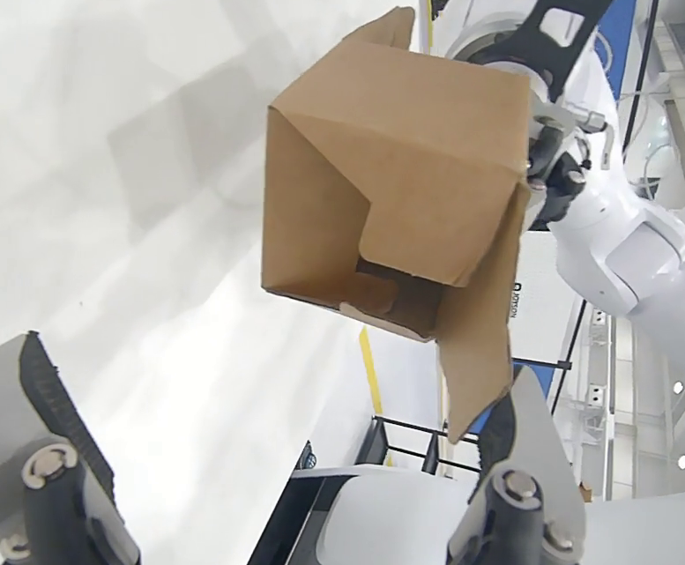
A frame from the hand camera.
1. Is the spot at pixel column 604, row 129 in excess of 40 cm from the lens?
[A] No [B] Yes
A
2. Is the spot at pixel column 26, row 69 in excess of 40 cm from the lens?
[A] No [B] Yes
A
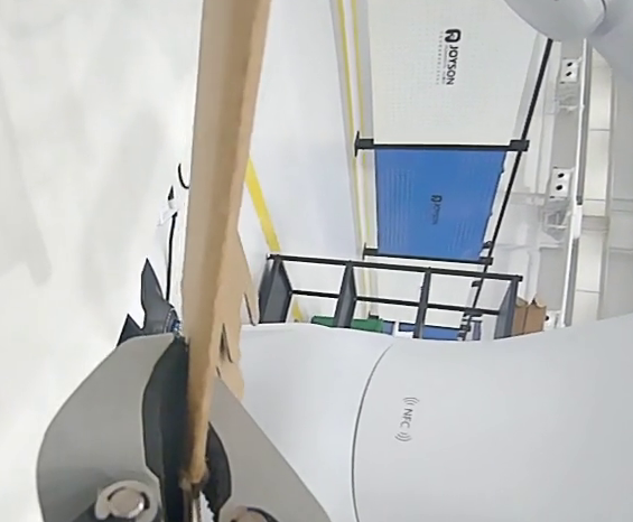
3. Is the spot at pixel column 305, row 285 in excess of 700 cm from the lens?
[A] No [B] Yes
A
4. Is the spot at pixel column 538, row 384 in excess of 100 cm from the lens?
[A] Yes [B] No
B
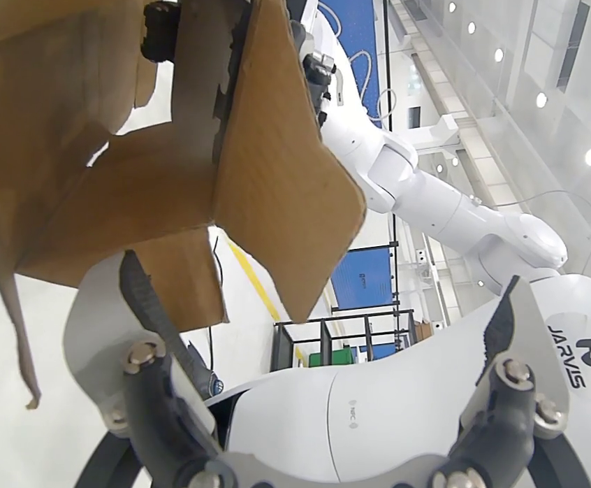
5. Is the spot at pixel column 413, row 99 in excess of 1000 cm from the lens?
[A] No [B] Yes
A
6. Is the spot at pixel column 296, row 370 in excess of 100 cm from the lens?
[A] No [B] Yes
A
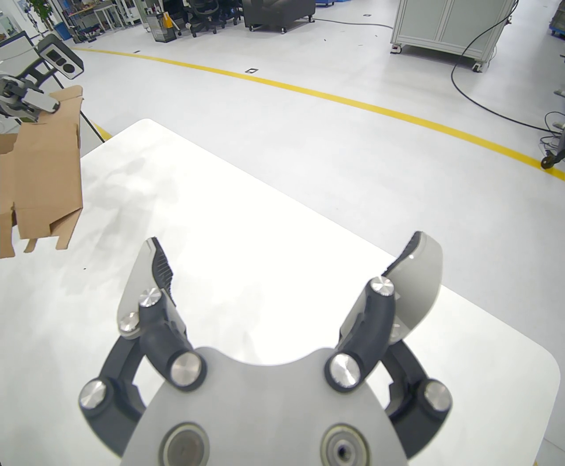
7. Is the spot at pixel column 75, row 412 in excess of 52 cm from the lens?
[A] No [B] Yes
A
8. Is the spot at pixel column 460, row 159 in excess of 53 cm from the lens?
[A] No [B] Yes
B
